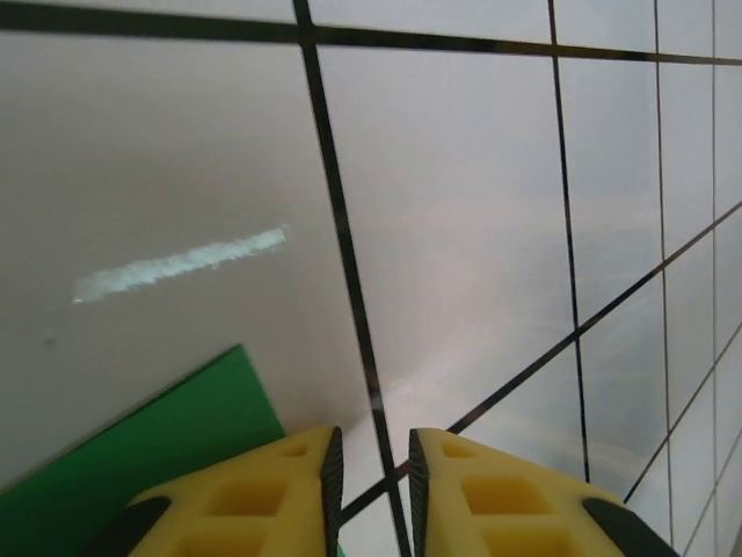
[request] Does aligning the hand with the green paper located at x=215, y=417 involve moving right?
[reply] No
